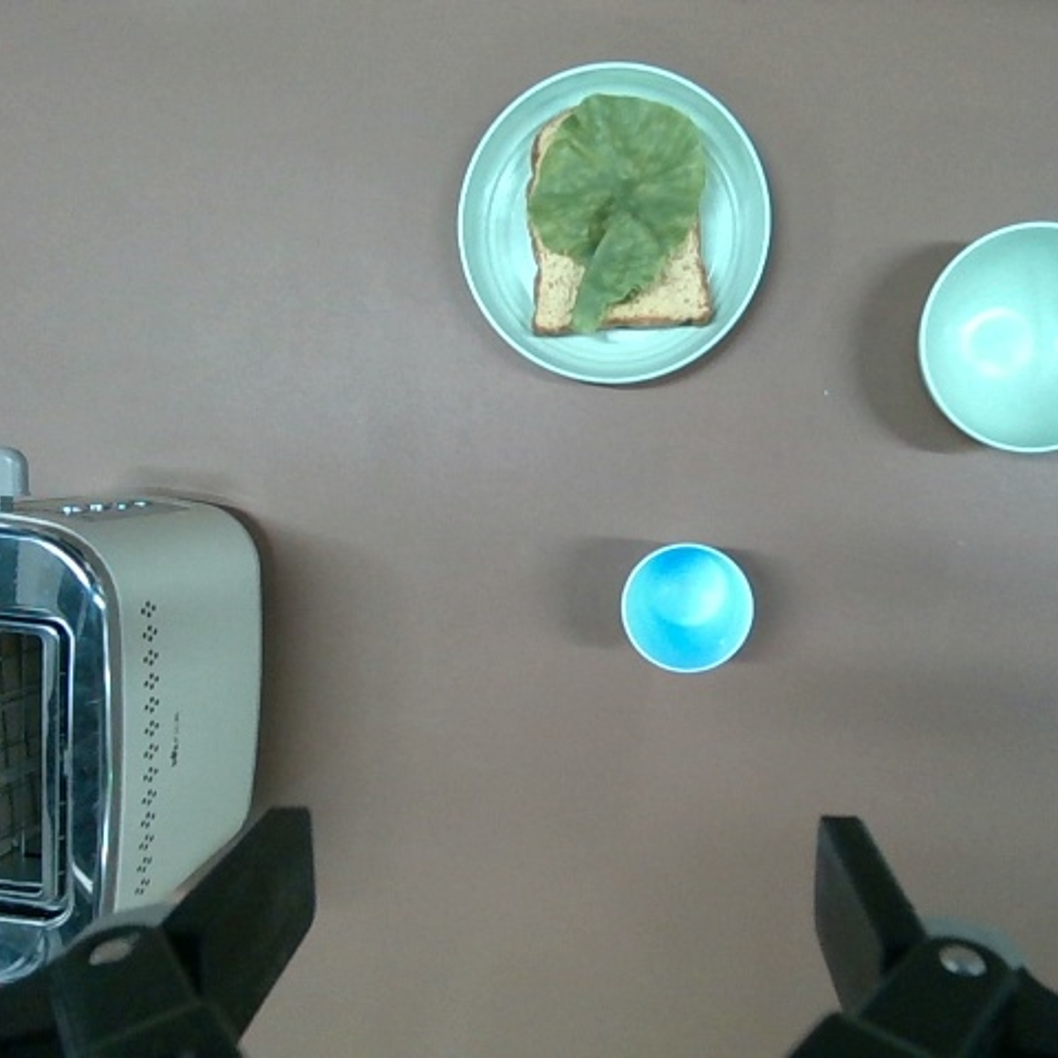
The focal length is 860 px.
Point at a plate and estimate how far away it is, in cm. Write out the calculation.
Location: (497, 258)
Edge pixels: (614, 62), (614, 384)
Span in the image = 384 − 62 = 322 px
Actual span ≈ 20.2 cm
Distance = focal length × actual span / span in the image = 860 × 20.2 / 322 = 54.0 cm
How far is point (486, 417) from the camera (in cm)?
58.2
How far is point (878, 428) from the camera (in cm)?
56.7
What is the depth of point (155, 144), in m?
0.575
